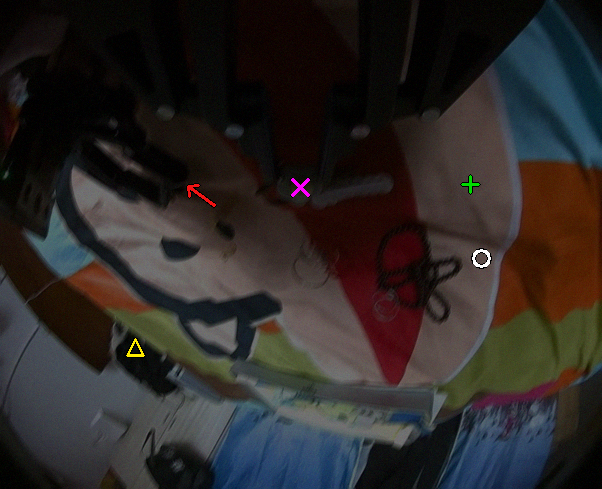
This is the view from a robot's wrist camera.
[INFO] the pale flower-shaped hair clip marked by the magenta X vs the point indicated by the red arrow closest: The pale flower-shaped hair clip marked by the magenta X
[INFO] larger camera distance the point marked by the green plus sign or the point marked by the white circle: The point marked by the white circle
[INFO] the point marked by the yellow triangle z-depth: 838 mm
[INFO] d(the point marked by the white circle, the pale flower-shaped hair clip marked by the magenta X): 185 mm
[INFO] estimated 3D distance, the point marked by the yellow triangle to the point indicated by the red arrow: 1101 mm
